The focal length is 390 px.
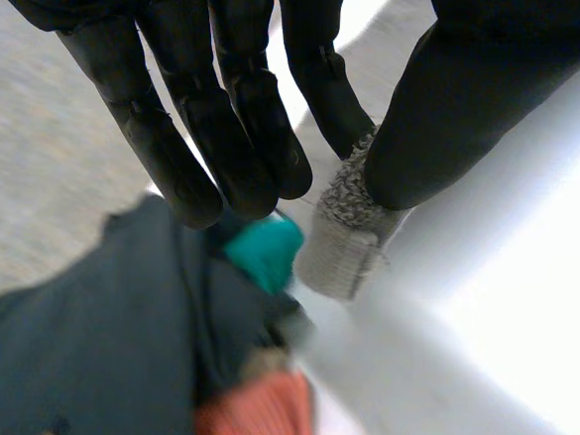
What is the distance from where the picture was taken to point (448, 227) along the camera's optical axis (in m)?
0.282

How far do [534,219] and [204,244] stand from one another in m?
0.233

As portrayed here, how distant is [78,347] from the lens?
23.0cm

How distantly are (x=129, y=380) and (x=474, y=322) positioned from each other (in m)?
0.207

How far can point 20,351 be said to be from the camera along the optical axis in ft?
0.761

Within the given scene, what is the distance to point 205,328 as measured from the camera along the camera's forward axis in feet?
0.815

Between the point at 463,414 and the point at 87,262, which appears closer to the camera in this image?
the point at 463,414

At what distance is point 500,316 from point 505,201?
0.271 feet

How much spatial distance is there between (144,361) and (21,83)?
0.511 meters

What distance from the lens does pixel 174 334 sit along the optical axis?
23.1 cm

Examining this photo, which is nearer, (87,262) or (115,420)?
(115,420)

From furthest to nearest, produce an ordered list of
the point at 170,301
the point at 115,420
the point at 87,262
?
1. the point at 87,262
2. the point at 170,301
3. the point at 115,420

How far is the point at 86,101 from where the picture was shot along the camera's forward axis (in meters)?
0.596

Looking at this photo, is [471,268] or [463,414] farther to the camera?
[471,268]

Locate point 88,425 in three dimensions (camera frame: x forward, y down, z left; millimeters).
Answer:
(202, 109, 105)

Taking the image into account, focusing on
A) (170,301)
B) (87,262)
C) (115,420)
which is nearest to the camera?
(115,420)

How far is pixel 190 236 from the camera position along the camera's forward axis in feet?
0.975

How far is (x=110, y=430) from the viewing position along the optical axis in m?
0.201

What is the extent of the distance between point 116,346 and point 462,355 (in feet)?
0.679

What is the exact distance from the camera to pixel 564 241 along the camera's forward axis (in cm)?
23.4

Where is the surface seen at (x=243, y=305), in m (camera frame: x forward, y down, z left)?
(0.273, 0.062, 0.033)

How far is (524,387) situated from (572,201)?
0.397 feet

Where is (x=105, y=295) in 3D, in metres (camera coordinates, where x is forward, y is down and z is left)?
(0.256, 0.052, 0.121)
